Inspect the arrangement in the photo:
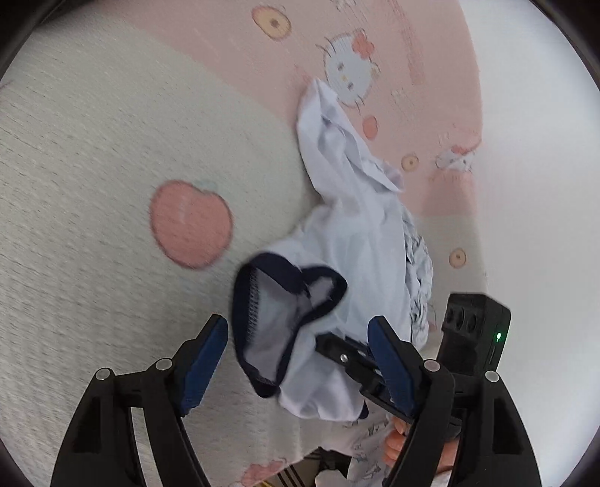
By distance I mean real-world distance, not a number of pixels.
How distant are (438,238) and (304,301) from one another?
53.8 centimetres

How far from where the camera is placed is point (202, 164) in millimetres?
141

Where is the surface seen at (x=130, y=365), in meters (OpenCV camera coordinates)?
(-0.084, 0.057, 0.085)

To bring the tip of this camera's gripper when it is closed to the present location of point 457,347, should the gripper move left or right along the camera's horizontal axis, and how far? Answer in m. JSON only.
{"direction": "right", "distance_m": 0.090}

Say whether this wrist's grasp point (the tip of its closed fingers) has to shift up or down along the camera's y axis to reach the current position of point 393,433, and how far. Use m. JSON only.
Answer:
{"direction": "down", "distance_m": 0.105}

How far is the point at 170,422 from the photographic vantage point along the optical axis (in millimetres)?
43

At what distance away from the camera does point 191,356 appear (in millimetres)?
73

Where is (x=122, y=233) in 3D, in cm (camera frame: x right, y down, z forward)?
(-9.0, -1.0, 9.6)

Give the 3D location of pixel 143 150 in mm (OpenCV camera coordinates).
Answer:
(-92, -62, 108)

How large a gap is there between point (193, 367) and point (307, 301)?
9.1 cm

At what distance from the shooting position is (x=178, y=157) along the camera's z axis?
127mm

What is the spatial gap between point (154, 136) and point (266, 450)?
0.243 meters

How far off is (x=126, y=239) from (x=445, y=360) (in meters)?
0.189

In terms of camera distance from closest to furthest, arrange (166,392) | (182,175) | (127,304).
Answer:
(166,392) → (127,304) → (182,175)

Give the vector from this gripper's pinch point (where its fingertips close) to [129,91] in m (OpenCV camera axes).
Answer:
(-0.112, -0.144, -0.035)

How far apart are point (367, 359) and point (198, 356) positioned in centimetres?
9.0

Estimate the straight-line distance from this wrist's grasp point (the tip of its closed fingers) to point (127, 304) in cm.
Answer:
9.4

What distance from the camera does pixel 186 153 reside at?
5.19 inches

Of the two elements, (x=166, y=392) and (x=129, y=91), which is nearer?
(x=166, y=392)

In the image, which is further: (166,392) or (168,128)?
(168,128)

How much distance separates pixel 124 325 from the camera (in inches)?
3.50

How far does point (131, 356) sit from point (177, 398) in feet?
0.179

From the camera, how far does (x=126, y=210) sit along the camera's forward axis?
98 millimetres

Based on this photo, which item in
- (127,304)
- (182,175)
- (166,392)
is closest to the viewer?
(166,392)

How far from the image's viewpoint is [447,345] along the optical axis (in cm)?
10.3

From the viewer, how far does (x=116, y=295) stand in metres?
0.089
